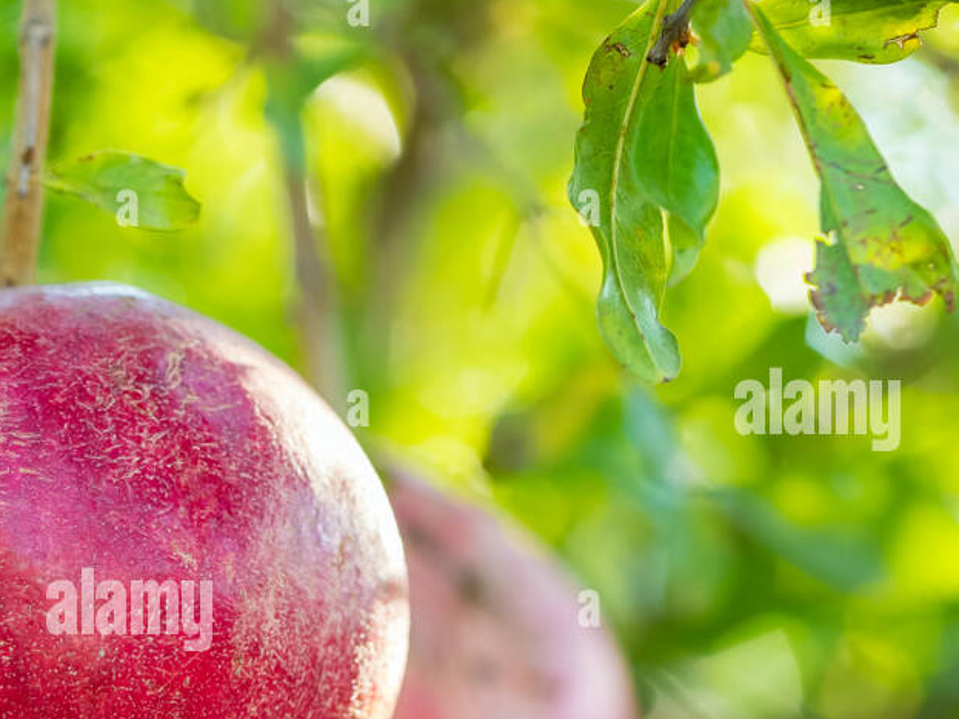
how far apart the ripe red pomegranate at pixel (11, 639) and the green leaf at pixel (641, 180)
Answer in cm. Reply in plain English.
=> About 10.2 centimeters apart.
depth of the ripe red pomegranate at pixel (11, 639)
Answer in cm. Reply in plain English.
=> The ripe red pomegranate at pixel (11, 639) sits about 35.5 centimeters away.
